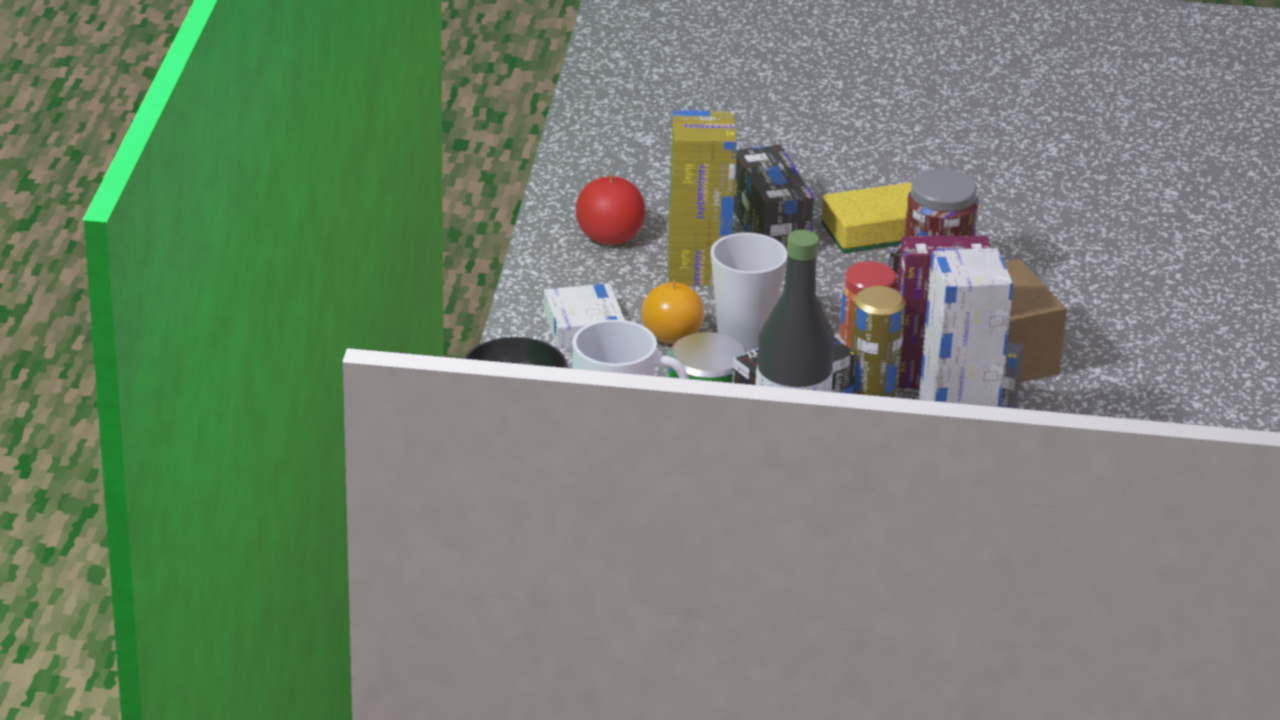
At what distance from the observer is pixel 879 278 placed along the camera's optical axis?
3572mm

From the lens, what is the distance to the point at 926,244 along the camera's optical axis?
349.9cm

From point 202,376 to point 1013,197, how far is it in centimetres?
113.4

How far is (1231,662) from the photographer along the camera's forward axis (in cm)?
290.3

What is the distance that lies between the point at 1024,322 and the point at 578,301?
0.49 metres

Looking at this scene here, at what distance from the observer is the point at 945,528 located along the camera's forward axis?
9.388 ft

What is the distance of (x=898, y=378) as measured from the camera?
352.2cm

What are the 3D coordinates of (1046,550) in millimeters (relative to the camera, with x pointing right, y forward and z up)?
(351, 2861, -164)

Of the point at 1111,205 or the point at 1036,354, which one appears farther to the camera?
the point at 1111,205

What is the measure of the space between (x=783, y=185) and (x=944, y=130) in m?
0.35

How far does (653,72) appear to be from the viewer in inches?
163.51

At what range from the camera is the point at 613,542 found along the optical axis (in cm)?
291.3

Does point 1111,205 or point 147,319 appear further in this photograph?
point 1111,205

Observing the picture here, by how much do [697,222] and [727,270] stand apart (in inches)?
5.57

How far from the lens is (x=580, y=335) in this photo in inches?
136.57

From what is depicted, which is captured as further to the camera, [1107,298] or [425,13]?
[425,13]

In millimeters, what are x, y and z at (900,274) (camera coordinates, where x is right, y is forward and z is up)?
(277, 3523, 91)
